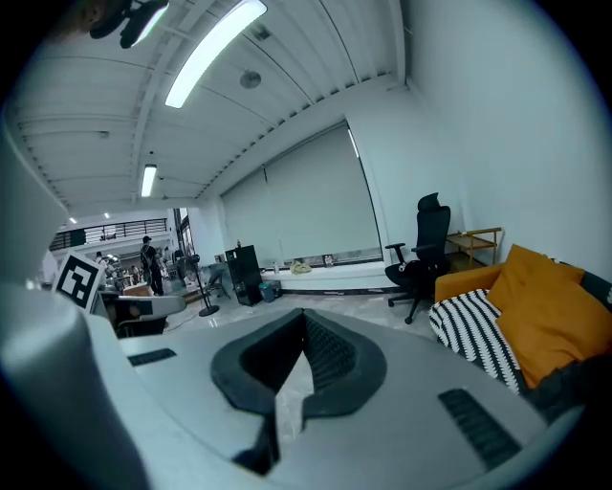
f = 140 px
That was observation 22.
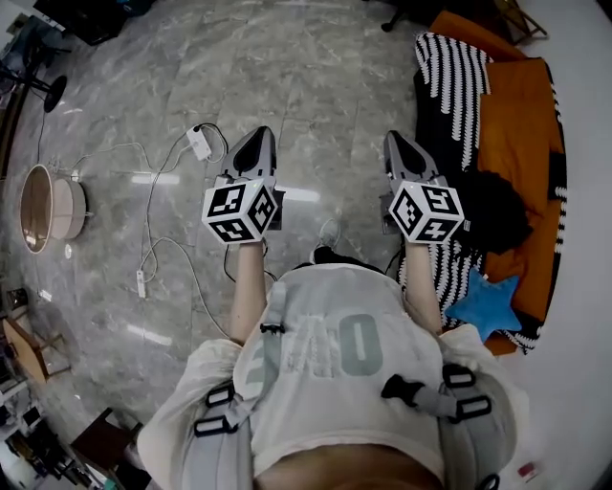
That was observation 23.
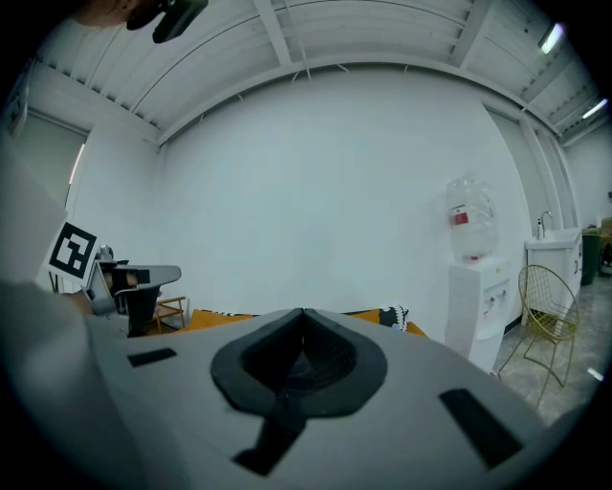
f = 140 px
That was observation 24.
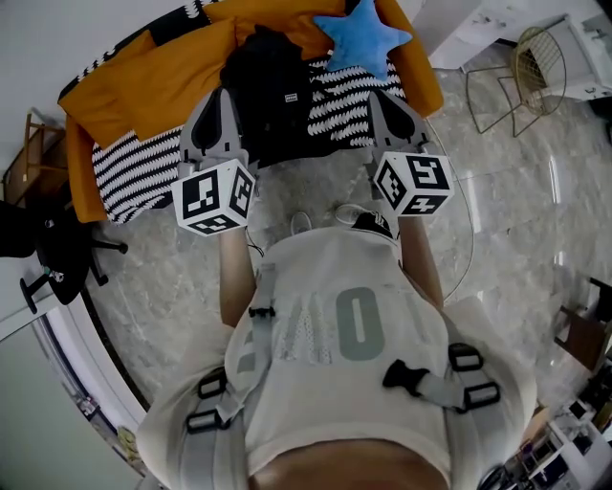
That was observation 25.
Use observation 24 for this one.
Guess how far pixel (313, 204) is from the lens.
0.88 m from the camera.
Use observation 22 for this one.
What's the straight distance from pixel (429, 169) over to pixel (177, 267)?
Close to 6.21 m.
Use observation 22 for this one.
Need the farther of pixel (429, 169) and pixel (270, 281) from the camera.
Pixel (270, 281) is farther.
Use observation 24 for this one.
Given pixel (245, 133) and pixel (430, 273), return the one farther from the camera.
It would be pixel (245, 133).
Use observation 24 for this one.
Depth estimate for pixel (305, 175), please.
About 0.90 m.
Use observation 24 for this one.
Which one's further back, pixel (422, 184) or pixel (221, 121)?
Pixel (221, 121).
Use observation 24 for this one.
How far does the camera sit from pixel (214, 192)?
The camera is 1.05 m from pixel (214, 192).
